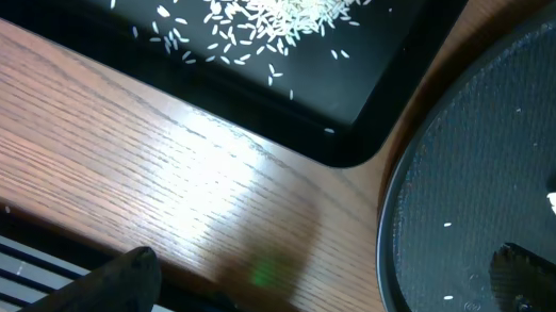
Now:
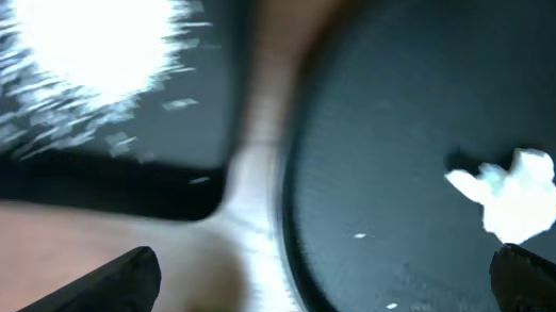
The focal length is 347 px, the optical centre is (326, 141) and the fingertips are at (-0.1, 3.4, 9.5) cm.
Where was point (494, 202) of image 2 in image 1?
out of view
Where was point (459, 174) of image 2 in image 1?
out of view
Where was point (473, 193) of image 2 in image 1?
out of view
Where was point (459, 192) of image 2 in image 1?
[552, 210]
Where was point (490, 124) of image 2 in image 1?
out of view
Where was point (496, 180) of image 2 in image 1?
out of view
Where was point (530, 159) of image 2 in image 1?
out of view
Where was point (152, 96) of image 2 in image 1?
[310, 39]
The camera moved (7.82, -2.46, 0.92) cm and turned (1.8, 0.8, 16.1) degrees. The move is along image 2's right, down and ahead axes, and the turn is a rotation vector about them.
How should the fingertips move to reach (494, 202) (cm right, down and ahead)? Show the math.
Match in image 1: out of view, so can't triangulate
Estimated depth ≈ 23.9 cm
Right of the camera ≈ 11.7 cm
Down from the camera ≈ 4.3 cm
Offset = (right, down, depth) - fingertips = (11.7, 4.3, 23.9) - (-0.1, 3.4, 9.5) = (11.8, 0.9, 14.4) cm
If I closed now, would that point be between the fingertips? no
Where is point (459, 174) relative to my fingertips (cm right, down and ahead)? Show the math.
Match in image 1: out of view, so can't triangulate
Estimated depth ≈ 24.1 cm
Right of the camera = (x - centre x) * depth / focal length = (459 - 326) * 24.1 / 347 = 9.2 cm
Down from the camera = (y - centre y) * depth / focal length = (174 - 141) * 24.1 / 347 = 2.3 cm
Offset = (right, down, depth) - fingertips = (9.2, 2.3, 24.1) - (-0.1, 3.4, 9.5) = (9.3, -1.1, 14.6) cm
If I closed now, would that point be between the fingertips? no
